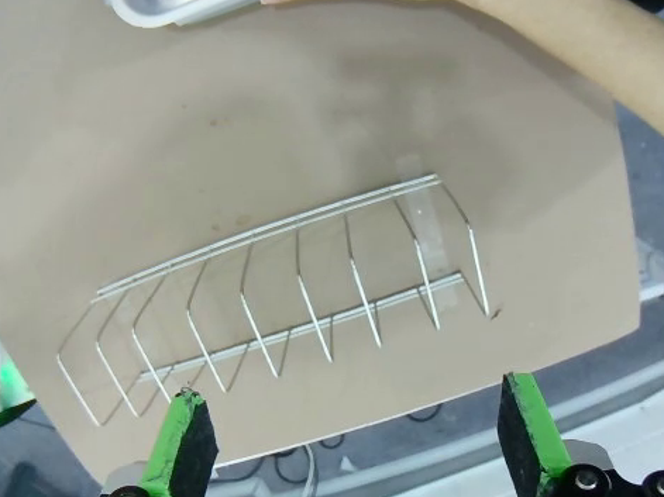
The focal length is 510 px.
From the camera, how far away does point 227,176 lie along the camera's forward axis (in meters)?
0.386

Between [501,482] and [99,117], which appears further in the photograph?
[501,482]

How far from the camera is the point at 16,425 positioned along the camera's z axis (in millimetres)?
1539

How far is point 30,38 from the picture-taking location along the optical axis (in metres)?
0.343

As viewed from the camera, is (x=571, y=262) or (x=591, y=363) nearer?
(x=571, y=262)

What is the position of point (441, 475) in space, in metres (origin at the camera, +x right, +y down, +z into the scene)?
(0.360, 0.753, 1.569)

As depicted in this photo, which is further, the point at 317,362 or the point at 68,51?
the point at 317,362

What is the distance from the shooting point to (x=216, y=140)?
0.377 meters

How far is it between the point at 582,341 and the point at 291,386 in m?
0.275

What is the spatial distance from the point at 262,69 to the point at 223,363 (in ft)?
0.815

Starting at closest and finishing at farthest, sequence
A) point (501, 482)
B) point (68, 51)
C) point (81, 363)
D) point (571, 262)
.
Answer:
point (68, 51), point (571, 262), point (81, 363), point (501, 482)

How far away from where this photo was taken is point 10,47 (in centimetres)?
34.4

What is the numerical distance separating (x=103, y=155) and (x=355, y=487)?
153.6cm

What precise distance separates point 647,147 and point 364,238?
1260 mm

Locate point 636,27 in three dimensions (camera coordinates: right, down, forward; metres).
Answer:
(0.170, -0.131, 0.239)

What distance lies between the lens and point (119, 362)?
43.9 centimetres

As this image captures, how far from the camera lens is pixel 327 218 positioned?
1.305 feet

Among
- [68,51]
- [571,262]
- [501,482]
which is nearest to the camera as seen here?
[68,51]

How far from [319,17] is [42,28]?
222mm

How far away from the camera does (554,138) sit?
0.377 meters

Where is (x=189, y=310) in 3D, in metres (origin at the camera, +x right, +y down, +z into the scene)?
(-0.120, 0.051, 0.421)

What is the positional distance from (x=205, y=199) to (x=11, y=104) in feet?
0.628

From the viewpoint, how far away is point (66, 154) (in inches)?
14.81
